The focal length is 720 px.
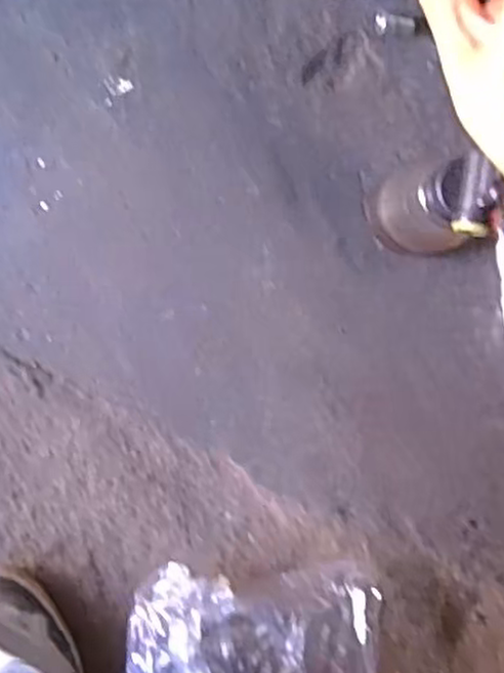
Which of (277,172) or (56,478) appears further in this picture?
(56,478)

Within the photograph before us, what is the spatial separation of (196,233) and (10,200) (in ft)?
0.525

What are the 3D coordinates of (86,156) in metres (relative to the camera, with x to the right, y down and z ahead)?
(-0.136, -0.147, 0.571)

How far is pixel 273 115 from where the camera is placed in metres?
0.569

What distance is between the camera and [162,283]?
590mm

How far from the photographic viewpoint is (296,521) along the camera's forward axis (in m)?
0.632

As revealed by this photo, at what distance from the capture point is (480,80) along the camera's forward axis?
31.6cm

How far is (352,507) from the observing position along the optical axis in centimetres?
63.0

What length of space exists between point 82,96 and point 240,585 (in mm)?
426

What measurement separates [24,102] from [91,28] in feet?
0.271

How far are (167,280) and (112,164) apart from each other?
10.4 centimetres

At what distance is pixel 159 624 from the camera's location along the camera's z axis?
0.558 metres

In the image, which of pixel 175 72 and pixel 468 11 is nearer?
pixel 468 11

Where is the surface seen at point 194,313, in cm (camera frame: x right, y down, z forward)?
(-4.9, -1.9, 59.2)

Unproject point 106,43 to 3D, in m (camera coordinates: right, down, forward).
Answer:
(-0.119, -0.239, 0.565)

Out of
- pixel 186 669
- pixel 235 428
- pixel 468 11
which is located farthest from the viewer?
pixel 235 428

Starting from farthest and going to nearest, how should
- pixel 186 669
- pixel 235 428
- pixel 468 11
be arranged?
1. pixel 235 428
2. pixel 186 669
3. pixel 468 11

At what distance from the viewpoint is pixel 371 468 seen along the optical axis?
622 mm

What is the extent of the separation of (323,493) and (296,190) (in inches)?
9.97

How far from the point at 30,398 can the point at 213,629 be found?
0.792ft

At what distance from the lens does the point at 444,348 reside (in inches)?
23.55

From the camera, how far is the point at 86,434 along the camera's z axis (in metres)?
0.627

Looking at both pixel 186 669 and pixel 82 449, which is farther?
pixel 82 449
